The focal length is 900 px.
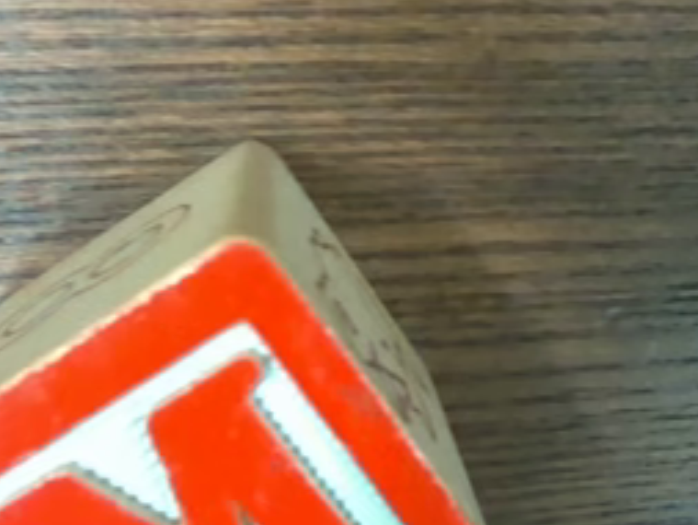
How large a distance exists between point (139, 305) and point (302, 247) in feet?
0.04

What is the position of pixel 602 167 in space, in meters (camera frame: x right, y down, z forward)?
(0.023, -0.009, 0.081)

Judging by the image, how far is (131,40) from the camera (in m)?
0.08

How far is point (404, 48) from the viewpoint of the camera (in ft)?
0.25

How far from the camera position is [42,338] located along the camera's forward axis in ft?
0.20

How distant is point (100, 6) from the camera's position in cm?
7.5

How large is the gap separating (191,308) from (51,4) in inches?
1.31

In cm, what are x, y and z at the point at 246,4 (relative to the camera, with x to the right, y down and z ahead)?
(-0.8, -2.1, 7.5)

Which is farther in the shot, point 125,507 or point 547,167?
point 547,167

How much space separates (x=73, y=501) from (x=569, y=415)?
5.1 centimetres

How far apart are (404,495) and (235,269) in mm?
19

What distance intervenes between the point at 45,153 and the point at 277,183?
2.1 centimetres

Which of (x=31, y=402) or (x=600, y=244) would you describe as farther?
(x=600, y=244)

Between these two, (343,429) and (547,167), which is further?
(547,167)

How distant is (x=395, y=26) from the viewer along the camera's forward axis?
0.251ft

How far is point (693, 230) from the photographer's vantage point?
8.4cm

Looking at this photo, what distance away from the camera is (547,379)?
0.09 m

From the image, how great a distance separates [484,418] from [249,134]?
3.6cm

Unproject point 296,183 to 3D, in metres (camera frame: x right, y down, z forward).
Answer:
(-0.004, -0.007, 0.078)

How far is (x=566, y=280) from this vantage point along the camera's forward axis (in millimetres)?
85

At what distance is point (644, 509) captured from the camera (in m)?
0.09
